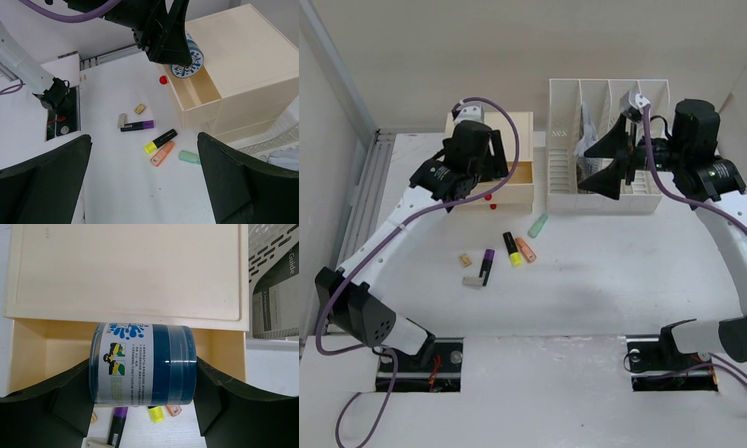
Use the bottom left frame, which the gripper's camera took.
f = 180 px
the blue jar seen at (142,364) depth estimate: 11.4 cm
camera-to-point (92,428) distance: 37.7 cm
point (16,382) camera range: 16.0 cm
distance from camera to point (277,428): 4.8 cm
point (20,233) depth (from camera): 15.8 cm
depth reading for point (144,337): 12.4 cm
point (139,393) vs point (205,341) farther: point (205,341)
